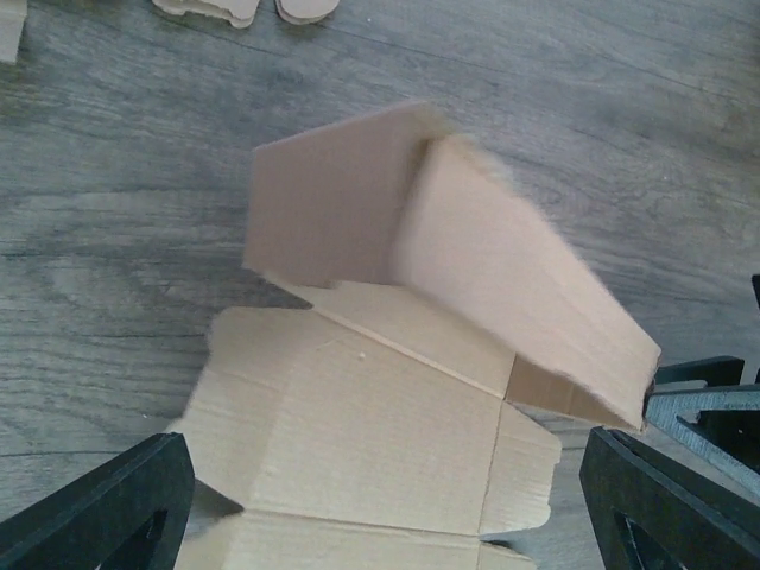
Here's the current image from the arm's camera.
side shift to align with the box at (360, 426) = 15 millimetres to the left.
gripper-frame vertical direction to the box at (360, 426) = Down.
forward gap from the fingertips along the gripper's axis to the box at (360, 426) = 145 millimetres.
